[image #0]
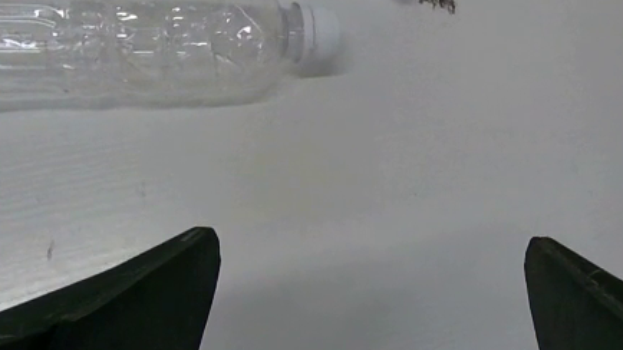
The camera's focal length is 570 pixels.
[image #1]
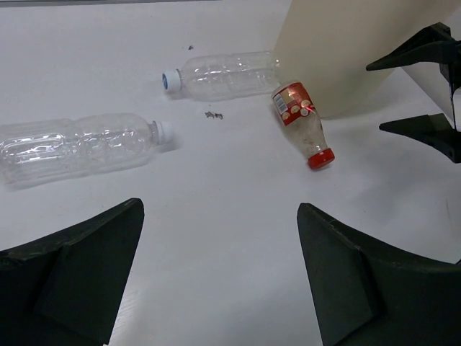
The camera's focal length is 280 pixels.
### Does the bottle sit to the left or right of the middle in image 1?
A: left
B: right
A

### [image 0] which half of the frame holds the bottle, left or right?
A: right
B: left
B

